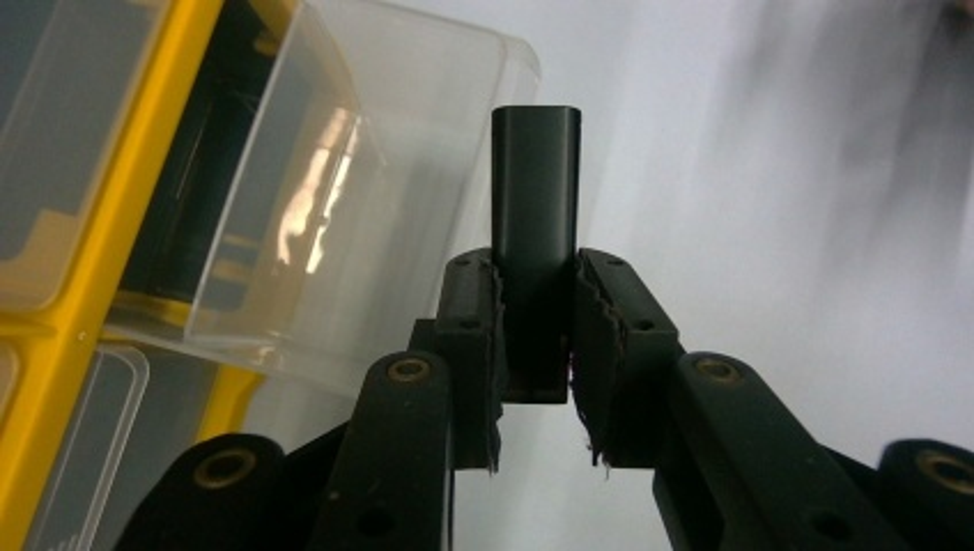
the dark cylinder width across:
0.6 in
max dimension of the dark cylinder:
2.1 in
